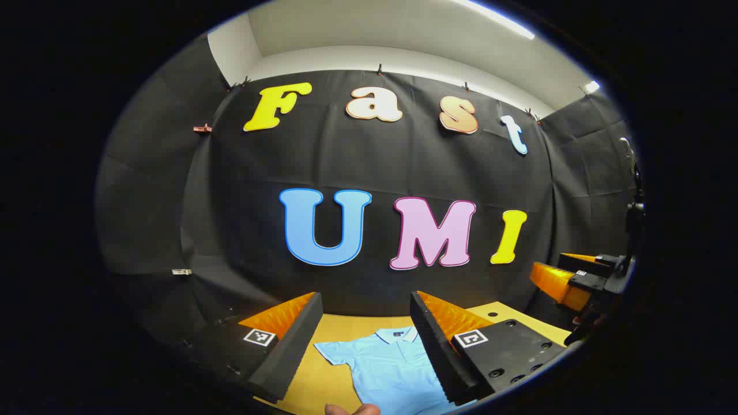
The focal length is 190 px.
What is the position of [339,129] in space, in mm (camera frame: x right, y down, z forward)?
(-112, -373, 678)

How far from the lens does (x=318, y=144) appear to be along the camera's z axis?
0.67 m

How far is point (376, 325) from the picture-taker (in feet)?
2.13

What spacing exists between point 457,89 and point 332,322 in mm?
1496

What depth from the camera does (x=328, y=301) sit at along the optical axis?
0.69 meters

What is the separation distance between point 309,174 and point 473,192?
2.225ft

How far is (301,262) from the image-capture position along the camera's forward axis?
0.65m

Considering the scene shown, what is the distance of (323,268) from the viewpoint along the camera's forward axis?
0.66 metres

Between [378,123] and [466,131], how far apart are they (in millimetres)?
428

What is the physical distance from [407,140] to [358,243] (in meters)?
0.50

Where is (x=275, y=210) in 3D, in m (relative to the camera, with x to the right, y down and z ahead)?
(-0.348, -0.004, 0.642)

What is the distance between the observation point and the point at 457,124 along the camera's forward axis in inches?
28.19

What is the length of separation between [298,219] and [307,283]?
0.30 metres

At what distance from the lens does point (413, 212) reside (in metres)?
0.67

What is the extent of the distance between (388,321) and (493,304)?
1.915ft

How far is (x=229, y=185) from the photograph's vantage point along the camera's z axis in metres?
0.62

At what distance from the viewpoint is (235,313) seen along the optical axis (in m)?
0.56

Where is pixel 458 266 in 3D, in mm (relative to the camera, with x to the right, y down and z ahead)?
(384, 265, 683)
